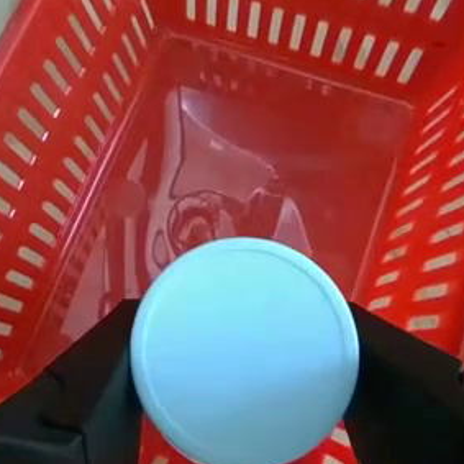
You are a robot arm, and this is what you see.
width check, the white cap at pixel (243, 346) vs 2cm: is it wider
yep
How far is the white cap at pixel (243, 346) from me, looking through this camera (centimeters)?
I'd estimate 8.4cm.
